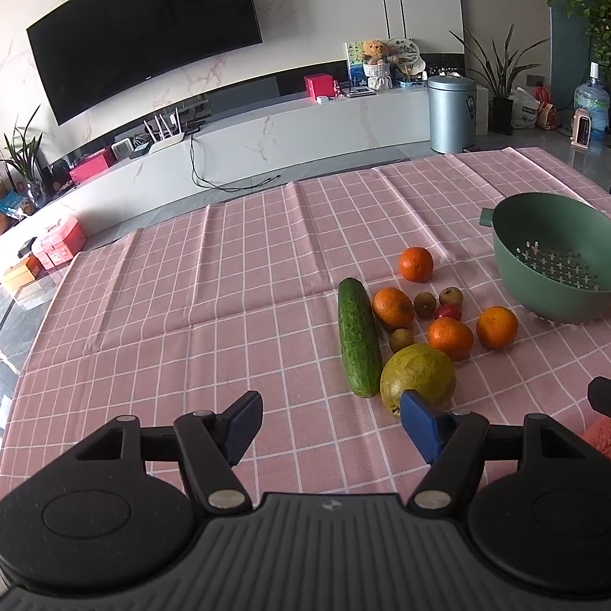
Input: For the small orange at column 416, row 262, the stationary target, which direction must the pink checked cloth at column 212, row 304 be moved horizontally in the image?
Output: right
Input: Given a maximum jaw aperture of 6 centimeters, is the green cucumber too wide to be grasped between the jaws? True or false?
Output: false
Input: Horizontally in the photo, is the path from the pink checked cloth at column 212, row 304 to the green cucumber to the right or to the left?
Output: right
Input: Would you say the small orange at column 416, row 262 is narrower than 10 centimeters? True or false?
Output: true
